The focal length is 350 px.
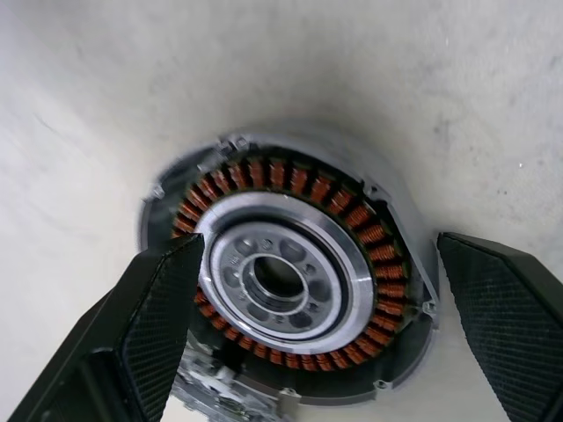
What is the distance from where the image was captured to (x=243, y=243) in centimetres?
10.2

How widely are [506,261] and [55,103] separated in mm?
154

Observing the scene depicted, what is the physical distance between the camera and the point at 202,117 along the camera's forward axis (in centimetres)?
11.5

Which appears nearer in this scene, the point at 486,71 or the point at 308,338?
the point at 486,71

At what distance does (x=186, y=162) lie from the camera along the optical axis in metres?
0.098

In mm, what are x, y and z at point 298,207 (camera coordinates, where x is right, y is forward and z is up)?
(4, 91, 1)

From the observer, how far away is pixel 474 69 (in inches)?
3.28

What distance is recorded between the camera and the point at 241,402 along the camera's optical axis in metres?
0.130

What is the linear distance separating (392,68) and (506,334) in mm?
67

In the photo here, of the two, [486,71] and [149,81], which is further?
[149,81]

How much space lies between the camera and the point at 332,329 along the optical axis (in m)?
0.104

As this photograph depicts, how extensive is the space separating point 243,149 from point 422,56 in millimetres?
51

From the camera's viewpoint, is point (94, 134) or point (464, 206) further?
point (94, 134)

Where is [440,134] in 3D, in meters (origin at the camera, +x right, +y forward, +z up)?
(0.042, 0.092, 0.021)

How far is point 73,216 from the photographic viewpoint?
162 mm

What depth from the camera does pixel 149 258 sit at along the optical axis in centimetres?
7.4

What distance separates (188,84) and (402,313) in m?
0.095

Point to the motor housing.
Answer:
(291, 272)
